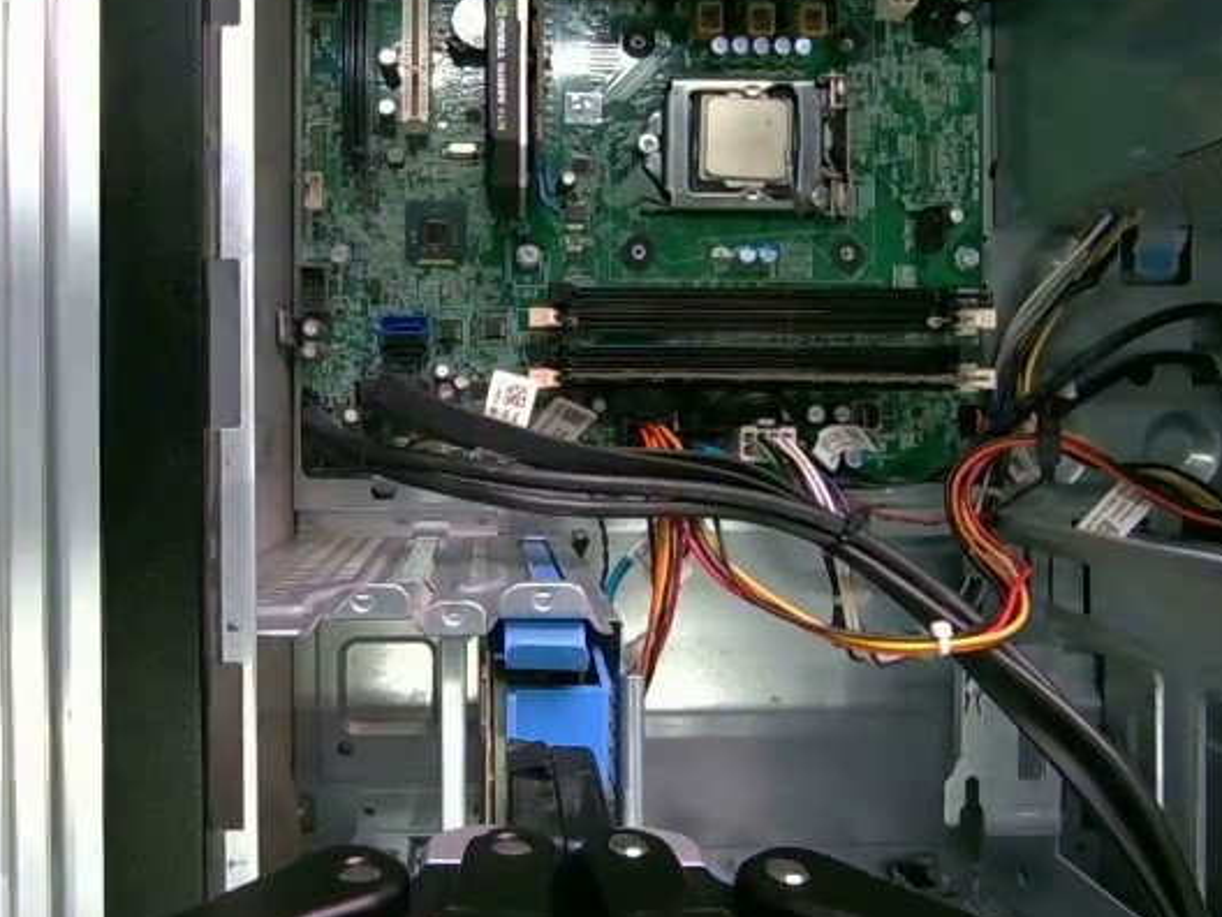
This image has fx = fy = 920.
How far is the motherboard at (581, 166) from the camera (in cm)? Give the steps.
Physical size ~ 24.4 cm
Edges: (299, 166), (984, 166)
Size in pixels = 984 - 299 = 685 px
Depth = focal length * physical size / size in pixels = 920 * 24.4 / 685 = 32.8 cm
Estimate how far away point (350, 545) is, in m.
0.293
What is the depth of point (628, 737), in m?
0.193
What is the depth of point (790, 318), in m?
0.318
